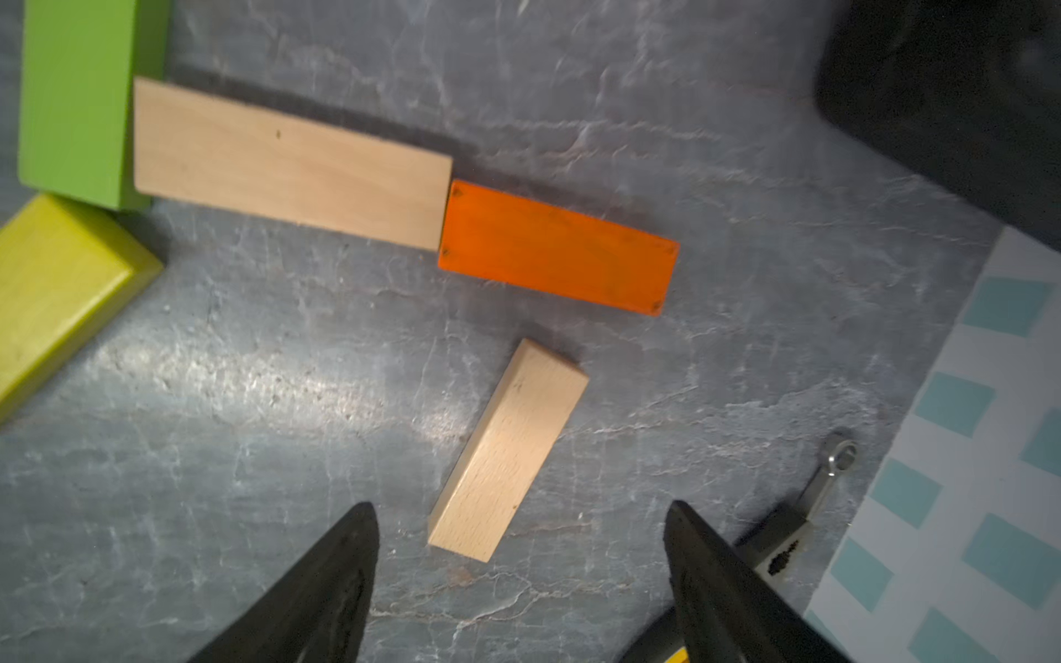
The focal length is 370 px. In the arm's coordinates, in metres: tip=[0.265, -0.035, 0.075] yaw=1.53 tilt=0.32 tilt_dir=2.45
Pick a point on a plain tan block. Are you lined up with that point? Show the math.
Plain tan block: pixel (539, 390)
Spot straight below the gripper: (496, 425)
Offset right in the picture ≈ 0.016 m
Offset up in the picture ≈ 0.013 m
Picture right, in the arm's axes = (cos(yaw), sin(yaw)) = (cos(1.53), sin(1.53)) = (0.041, 0.999)
Picture up, in the arm's axes = (-sin(yaw), cos(yaw)) = (-0.999, 0.041)
Move = offset right × picture right + offset up × picture up = 0.016 × (0.041, 0.999) + 0.013 × (-0.999, 0.041) = (-0.012, 0.017) m
New position = tip + move = (0.265, -0.035) + (-0.012, 0.017) = (0.253, -0.018) m
Length of the move = √((-0.012)² + 0.017²) = 0.021 m
Lined up (within 0.02 m)? 0.021 ≥ 0.02, so no
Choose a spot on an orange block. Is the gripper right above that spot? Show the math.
Orange block: pixel (514, 240)
Spot straight below the gripper: (496, 425)
Offset right in the picture ≈ 0.006 m
Offset up in the picture ≈ 0.067 m
Picture right, in the arm's axes = (cos(yaw), sin(yaw)) = (cos(1.53), sin(1.53)) = (0.041, 0.999)
Picture up, in the arm's axes = (-sin(yaw), cos(yaw)) = (-0.999, 0.041)
Move = offset right × picture right + offset up × picture up = 0.006 × (0.041, 0.999) + 0.067 × (-0.999, 0.041) = (-0.067, 0.009) m
New position = tip + move = (0.265, -0.035) + (-0.067, 0.009) = (0.198, -0.026) m
Length of the move = √((-0.067)² + 0.009²) = 0.068 m
Lined up (within 0.02 m)? 0.068 ≥ 0.02, so no
